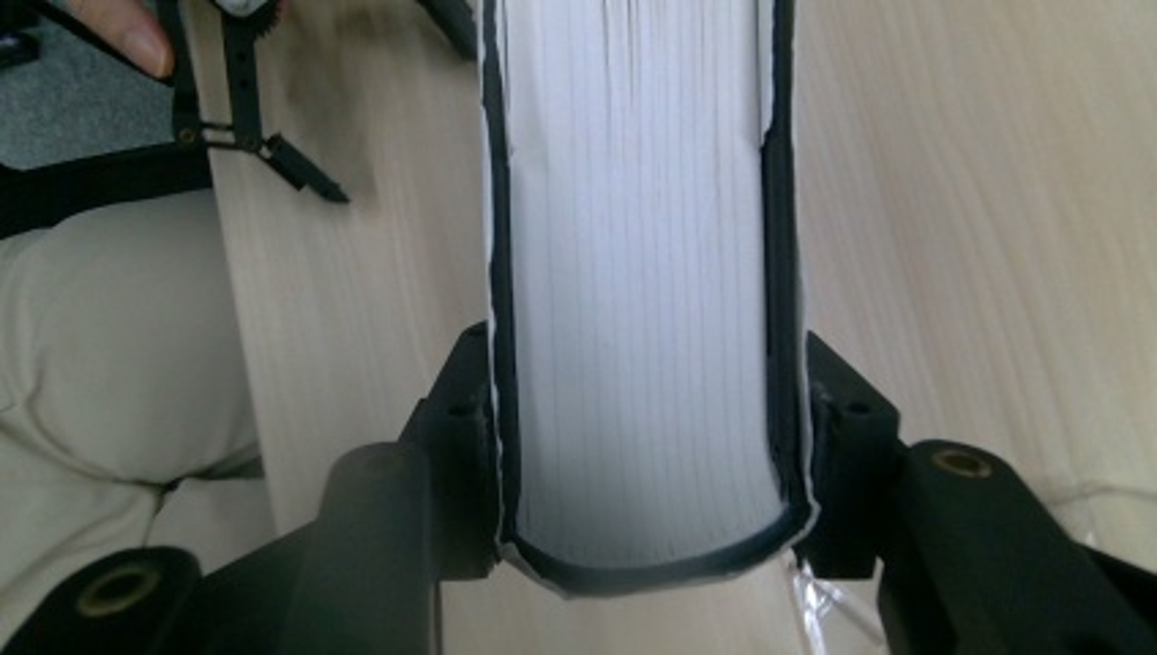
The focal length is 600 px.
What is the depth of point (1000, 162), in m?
0.29
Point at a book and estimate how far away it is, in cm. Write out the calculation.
Position in the image: (648, 367)
Edge pixels: (491, 298), (794, 287)
Size in pixels = √((794 - 491)² + (298 - 287)²) = 303 px
Real size ≈ 4.2 cm
Distance = focal length · real size / size in pixels = 600 · 4.2 / 303 = 8.3 cm
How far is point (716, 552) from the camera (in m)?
0.08
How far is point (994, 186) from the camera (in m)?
0.29
